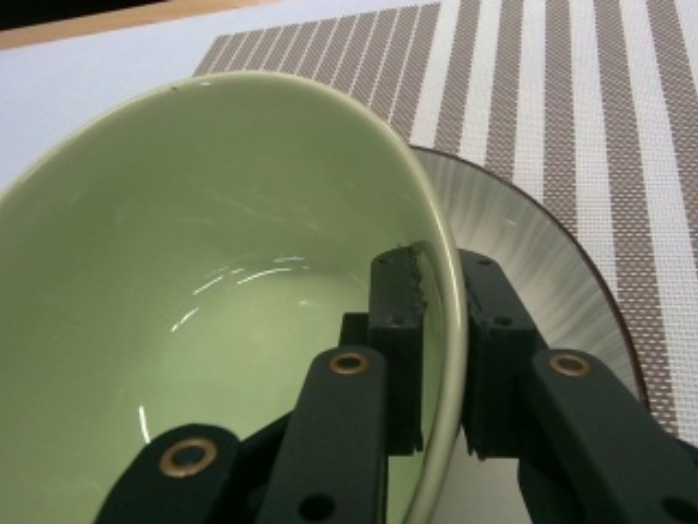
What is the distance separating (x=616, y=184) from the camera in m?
0.161

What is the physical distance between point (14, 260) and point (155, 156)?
3.6 centimetres

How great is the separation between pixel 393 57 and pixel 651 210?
0.153 m

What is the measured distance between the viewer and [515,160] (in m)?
0.182

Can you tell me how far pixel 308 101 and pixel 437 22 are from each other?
0.195m

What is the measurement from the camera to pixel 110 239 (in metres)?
0.121

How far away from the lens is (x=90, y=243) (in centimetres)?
11.7

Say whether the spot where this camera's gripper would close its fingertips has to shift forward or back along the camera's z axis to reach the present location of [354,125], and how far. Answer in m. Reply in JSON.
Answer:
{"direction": "back", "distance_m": 0.022}

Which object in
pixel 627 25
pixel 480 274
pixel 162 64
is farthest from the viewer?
pixel 162 64

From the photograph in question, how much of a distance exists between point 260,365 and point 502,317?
0.294ft

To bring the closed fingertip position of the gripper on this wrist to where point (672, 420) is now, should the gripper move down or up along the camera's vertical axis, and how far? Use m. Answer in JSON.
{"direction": "down", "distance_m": 0.035}

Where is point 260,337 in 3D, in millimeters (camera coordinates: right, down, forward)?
(-26, 23, 146)

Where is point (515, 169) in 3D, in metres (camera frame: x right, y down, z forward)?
(0.065, -0.036, 0.179)

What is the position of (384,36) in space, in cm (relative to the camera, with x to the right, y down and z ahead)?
(2.0, -12.5, 26.1)

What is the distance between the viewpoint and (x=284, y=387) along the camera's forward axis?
0.467 feet

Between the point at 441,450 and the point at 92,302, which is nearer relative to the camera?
the point at 441,450

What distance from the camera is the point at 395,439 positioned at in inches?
2.74

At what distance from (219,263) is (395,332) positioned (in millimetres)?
89

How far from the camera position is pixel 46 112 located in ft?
1.093

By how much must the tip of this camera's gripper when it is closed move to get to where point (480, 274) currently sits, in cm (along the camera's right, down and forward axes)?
(0.6, -0.4, -2.4)

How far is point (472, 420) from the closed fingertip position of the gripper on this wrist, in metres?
0.043

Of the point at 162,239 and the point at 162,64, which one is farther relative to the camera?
the point at 162,64

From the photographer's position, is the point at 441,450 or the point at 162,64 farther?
the point at 162,64

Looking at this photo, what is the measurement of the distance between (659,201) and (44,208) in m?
0.176

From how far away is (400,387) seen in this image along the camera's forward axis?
0.070 meters

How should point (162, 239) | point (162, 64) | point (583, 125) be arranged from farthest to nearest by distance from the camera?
1. point (162, 64)
2. point (583, 125)
3. point (162, 239)

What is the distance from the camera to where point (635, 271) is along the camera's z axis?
0.464ft
